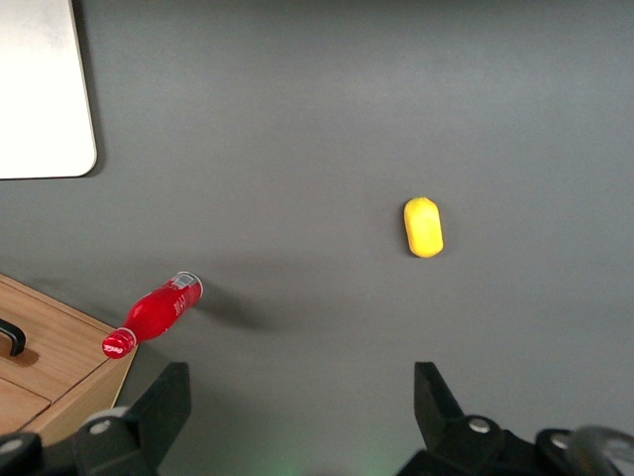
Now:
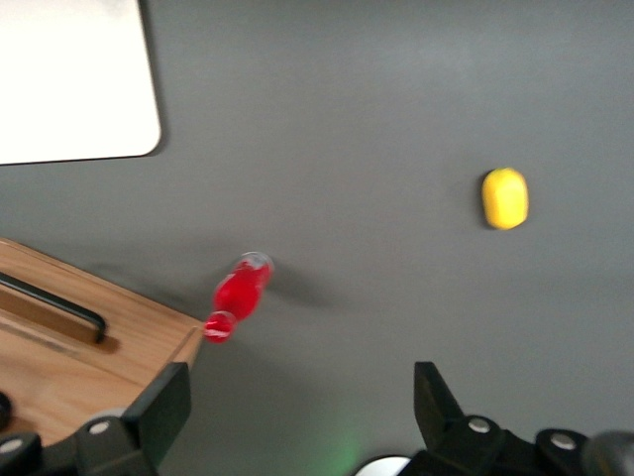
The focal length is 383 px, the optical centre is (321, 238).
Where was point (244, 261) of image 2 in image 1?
[171, 280]
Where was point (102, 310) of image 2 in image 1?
[29, 324]
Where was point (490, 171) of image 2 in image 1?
[412, 199]
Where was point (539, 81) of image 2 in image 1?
[455, 115]
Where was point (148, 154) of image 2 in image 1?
[84, 175]
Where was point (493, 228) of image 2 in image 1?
[415, 256]
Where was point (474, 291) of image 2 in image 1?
[401, 318]
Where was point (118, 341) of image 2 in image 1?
[37, 354]
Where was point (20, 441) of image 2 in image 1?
on the gripper
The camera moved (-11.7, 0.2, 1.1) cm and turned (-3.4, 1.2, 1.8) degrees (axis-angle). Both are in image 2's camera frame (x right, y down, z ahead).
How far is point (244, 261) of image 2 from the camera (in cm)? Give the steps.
Match in image 1: (171, 280)
Lens distortion: small
With the camera's turn undone = (171, 280) rotated by (3.4, -1.2, -1.8) degrees = (164, 262)
Shift in x = 164 - 244 = -80 px
Pixels from centre = 164 - 321 = -157 px
Depth = (focal length · move right - pixels from centre · move ahead) / shift = (383 · (-11.7) - (-157) · 1.1) / (-80) = (-4481.1 - (-172.7)) / (-80) = -4308.4 / (-80) = 53.9 cm
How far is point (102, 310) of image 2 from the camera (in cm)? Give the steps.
Match in image 1: (29, 324)
Lens distortion: small
With the camera's turn undone = (29, 324) rotated by (3.4, -1.2, -1.8) degrees = (22, 311)
Shift in x = 22 - 102 = -80 px
Pixels from centre = 22 - 321 = -299 px
Depth = (focal length · move right - pixels from centre · move ahead) / shift = (383 · (-11.7) - (-299) · 1.1) / (-80) = (-4481.1 - (-328.9)) / (-80) = -4152.2 / (-80) = 51.9 cm
